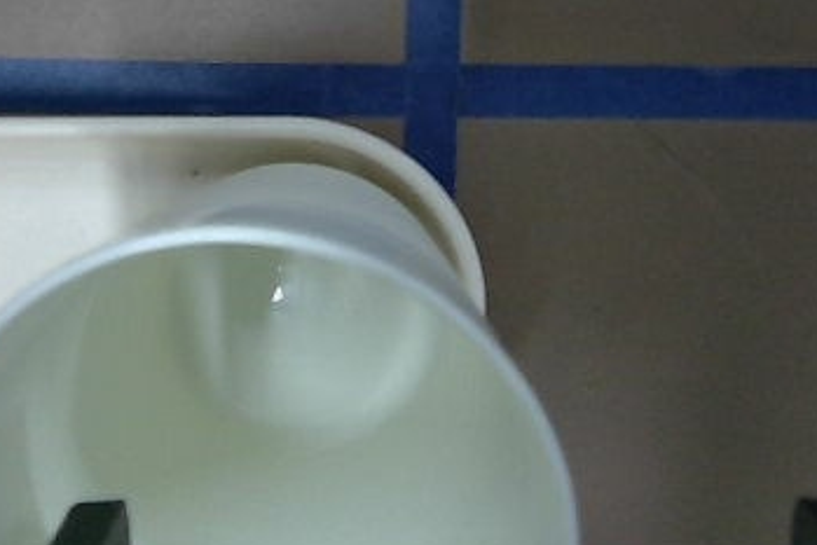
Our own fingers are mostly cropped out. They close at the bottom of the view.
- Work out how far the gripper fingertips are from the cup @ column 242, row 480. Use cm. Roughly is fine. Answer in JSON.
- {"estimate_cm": 5}
